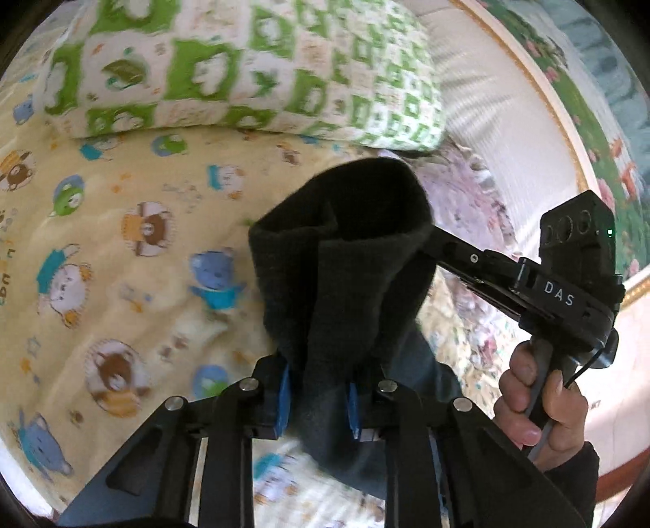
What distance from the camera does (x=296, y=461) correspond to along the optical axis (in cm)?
11.0

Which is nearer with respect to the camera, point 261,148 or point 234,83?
point 234,83

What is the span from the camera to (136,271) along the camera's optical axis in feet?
0.313

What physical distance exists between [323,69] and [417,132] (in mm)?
249

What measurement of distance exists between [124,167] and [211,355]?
0.390 feet

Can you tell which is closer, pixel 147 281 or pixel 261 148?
pixel 147 281

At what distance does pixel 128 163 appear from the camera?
4.17 inches

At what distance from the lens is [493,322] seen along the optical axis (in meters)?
0.416

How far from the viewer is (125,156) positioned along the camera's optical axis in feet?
0.345

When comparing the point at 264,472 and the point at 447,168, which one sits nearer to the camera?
the point at 264,472

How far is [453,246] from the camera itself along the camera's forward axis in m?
0.136

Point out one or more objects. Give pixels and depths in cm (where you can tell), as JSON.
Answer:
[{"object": "dark pants", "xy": [345, 260]}, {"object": "pale purple floral cloth", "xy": [467, 211], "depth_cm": 38.0}, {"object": "yellow bear-print sheet", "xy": [122, 264], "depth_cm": 9.1}, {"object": "white padded headboard", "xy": [508, 102]}, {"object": "green-and-white checked pillow", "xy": [244, 69], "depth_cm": 11.2}]

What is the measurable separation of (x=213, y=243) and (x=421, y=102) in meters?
0.385

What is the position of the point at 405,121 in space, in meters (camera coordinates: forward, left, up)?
(0.311, -0.130, 0.230)

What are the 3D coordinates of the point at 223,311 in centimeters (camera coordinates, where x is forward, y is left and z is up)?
(12.1, 4.9, -1.9)

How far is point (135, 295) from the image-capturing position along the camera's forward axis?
0.091 m

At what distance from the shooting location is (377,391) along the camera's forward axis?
3.02 inches

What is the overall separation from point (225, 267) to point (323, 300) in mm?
71
